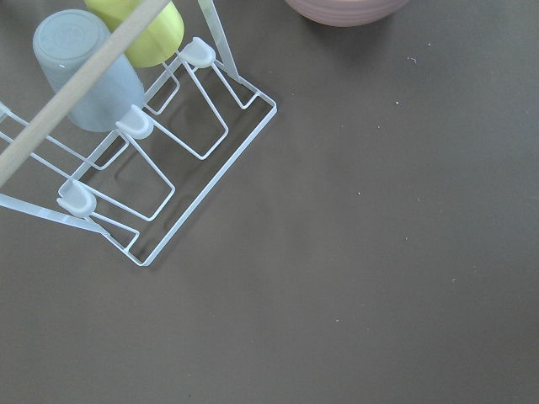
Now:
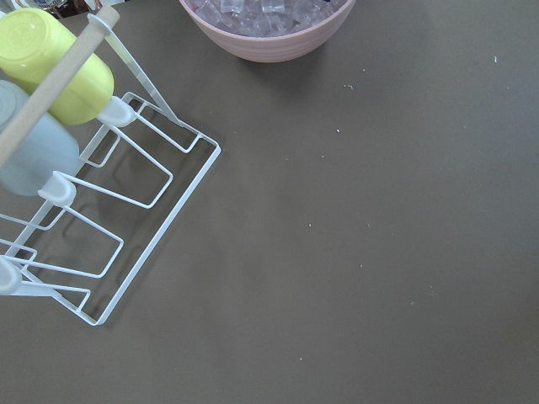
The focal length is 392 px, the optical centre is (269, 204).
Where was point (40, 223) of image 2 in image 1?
[95, 161]
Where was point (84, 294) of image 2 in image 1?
[133, 234]
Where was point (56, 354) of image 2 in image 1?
[100, 289]
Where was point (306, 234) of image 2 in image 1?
[354, 201]
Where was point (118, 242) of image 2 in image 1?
[169, 189]
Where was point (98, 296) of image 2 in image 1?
[146, 239]
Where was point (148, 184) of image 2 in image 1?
[202, 137]
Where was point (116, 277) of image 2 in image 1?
[164, 223]
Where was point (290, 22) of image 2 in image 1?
out of view
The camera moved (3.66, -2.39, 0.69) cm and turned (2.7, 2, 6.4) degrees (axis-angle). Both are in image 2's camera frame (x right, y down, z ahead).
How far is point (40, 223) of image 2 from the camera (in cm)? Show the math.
Match in image 1: (95, 161)
Lens distortion: small
With the camera's turn undone = (95, 161) rotated by (-2.7, -2, -6.4) degrees = (76, 200)
Disparity in x = 76 - 40 = 36 px
Pixels from centre = 76 - 269 = -193 px
Depth = (focal length * move right - pixels from centre * move ahead) / disparity = (392 * 3.66 - (-193) * 0.69) / 36 = (1434.72 - (-133.17)) / 36 = 1567.89 / 36 = 43.6 cm
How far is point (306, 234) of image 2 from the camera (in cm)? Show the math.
Match in image 1: (354, 201)
Lens distortion: small
With the camera's turn undone = (354, 201) rotated by (-2.7, -2, -6.4) degrees = (340, 211)
Disparity in x = 340 - 306 = 34 px
Pixels from centre = 340 - 269 = 71 px
Depth = (focal length * move right - pixels from centre * move ahead) / disparity = (392 * 3.66 - 71 * 0.69) / 34 = (1434.72 - 48.99) / 34 = 1385.73 / 34 = 40.8 cm
